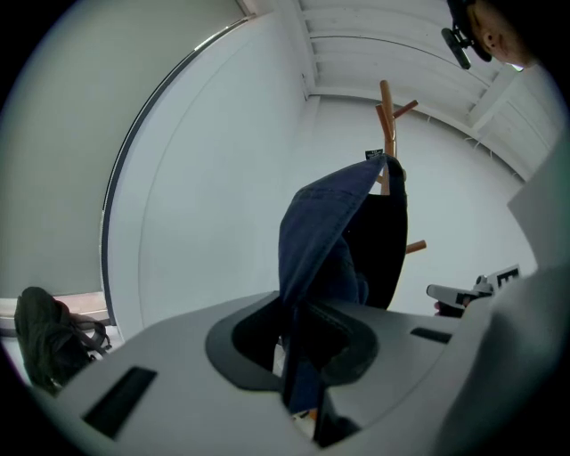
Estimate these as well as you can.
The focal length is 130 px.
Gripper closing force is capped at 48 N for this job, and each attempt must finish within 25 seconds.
Tell me the distance between the surface at (220, 121) and the spot located at (329, 240). Use cm. No need to be exact. Reply in plain English.
It's about 70 cm.

Would you say the surface at (279, 150) lies more than 40 cm from where the camera is? Return a boolean.
true

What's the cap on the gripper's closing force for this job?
The closing force is capped at 48 N.

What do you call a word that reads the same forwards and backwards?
It's called a palindrome.

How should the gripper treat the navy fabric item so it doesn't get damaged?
Hold it firmly but gently, and avoid tugging it if it catches on anything.

What depth would a depth sensor at the camera report for the spot located at (329, 240) in cm? No need to be exact. Reply in plain English.
The camera is 8 cm from the spot located at (329, 240).

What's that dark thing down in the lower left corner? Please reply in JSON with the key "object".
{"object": "dark bag"}

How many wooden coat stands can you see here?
Just one

I'm trying to figure out if the surface at (258, 229) or the surface at (182, 270) is closer to the camera. Which? Reply in plain English.
The surface at (182, 270) is in front.

